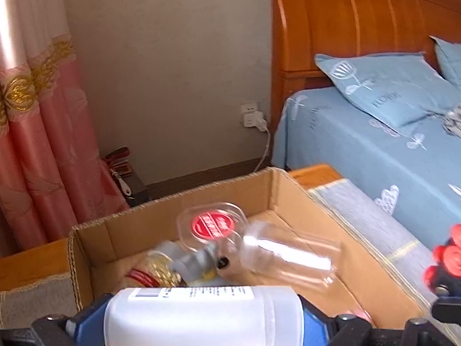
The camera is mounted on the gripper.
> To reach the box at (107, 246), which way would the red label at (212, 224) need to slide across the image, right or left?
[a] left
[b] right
[a]
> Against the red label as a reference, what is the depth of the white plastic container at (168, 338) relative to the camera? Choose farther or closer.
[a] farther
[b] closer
[b]
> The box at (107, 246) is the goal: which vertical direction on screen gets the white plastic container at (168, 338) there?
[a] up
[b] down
[a]
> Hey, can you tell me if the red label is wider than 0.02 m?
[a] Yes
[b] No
[a]
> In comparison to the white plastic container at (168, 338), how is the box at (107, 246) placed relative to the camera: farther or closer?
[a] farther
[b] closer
[a]
